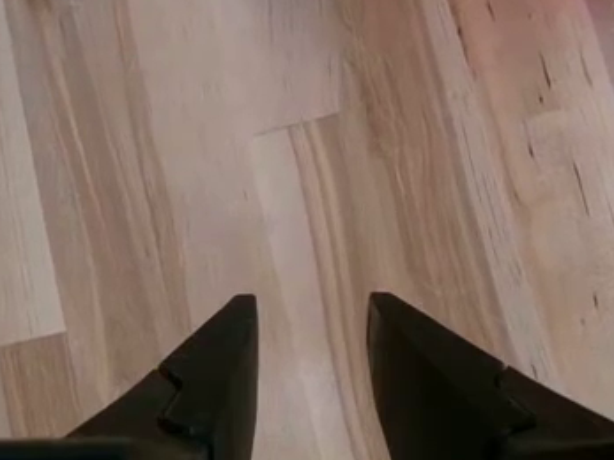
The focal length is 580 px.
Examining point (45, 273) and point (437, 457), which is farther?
point (45, 273)

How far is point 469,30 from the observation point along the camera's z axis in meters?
0.220

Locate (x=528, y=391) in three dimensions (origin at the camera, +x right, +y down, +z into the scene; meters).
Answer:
(0.026, 0.019, 0.071)

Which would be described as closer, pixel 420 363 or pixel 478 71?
pixel 420 363

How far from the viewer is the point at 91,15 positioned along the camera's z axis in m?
0.233

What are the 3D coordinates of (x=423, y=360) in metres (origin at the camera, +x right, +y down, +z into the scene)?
(0.015, 0.017, 0.078)

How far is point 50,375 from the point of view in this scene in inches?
8.86

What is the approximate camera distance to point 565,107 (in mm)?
215

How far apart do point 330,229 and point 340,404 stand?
6.5 centimetres

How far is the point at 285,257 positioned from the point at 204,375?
0.148 metres

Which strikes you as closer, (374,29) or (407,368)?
(407,368)

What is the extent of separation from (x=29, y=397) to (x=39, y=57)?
141 millimetres

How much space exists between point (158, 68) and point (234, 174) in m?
0.055

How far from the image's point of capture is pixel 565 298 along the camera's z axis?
0.211m

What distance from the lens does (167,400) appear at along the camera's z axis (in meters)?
0.066

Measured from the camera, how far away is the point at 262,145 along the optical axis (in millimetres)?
223

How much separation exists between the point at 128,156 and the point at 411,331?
17.1 cm

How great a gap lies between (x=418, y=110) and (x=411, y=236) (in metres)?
0.047

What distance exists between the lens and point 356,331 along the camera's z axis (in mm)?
216

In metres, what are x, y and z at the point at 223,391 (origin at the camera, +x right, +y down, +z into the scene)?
(-0.010, 0.019, 0.068)

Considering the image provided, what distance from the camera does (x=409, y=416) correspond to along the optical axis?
8.4 centimetres
